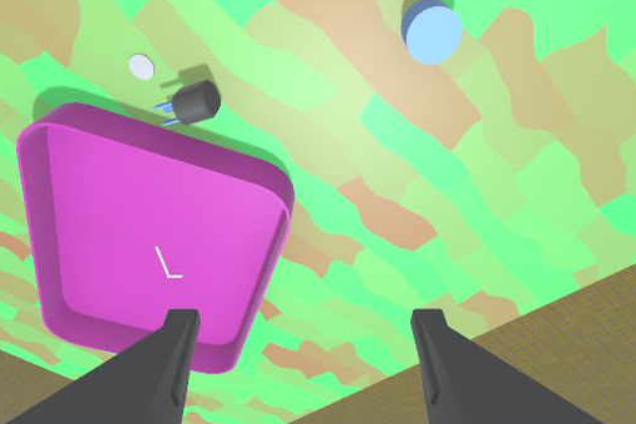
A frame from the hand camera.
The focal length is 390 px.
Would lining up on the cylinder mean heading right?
Yes.
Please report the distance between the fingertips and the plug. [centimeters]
19.6
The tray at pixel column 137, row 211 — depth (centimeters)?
37.1
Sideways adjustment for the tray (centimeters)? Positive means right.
-16.1
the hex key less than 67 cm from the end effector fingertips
Yes.
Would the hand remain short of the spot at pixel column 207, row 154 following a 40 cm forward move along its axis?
No.
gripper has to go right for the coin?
No.
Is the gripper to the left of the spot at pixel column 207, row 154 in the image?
No.
